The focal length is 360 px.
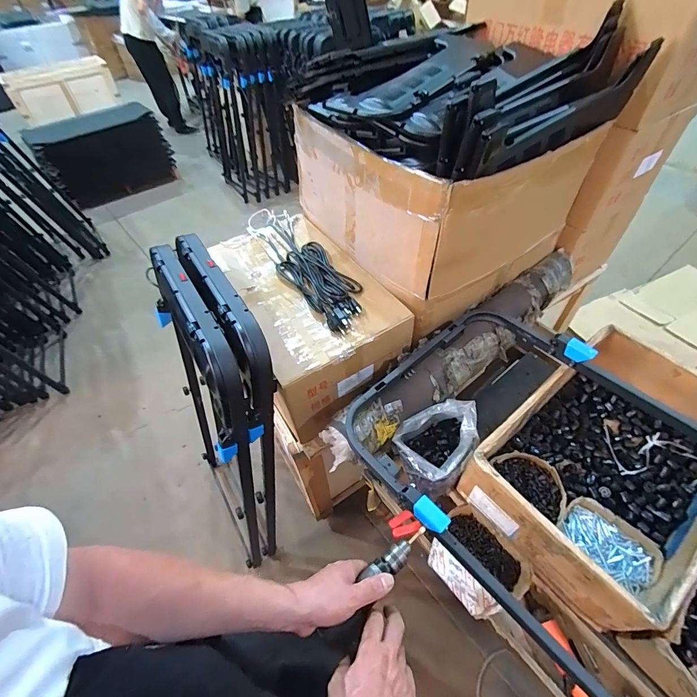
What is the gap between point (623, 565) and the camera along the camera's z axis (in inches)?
25.79

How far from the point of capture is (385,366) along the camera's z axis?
2.873ft

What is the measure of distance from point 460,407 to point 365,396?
218 mm

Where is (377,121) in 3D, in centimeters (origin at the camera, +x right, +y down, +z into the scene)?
(5.6, -44.2, 70.8)

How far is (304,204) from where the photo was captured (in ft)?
3.58

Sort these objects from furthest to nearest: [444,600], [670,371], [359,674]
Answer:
[444,600], [670,371], [359,674]

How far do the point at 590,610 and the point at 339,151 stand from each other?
1015mm

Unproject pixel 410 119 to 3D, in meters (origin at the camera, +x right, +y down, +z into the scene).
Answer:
(0.119, -0.439, 0.698)

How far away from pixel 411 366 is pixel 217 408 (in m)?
0.40

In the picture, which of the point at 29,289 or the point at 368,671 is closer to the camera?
the point at 368,671

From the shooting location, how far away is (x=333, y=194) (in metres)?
0.92

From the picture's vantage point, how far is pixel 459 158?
61.0 cm

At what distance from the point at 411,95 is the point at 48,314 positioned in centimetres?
236.7

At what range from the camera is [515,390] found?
1.02m

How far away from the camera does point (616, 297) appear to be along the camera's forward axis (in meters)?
2.02

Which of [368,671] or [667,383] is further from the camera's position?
[667,383]

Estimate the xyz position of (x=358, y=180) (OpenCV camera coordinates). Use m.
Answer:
(0.023, -0.365, 0.790)

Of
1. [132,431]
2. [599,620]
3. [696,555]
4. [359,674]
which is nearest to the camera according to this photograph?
[359,674]

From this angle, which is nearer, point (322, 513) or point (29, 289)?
point (322, 513)

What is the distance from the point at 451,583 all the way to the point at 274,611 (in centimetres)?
39.4

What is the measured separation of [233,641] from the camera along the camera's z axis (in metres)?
0.52

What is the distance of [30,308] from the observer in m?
2.05

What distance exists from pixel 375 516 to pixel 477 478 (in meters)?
0.81
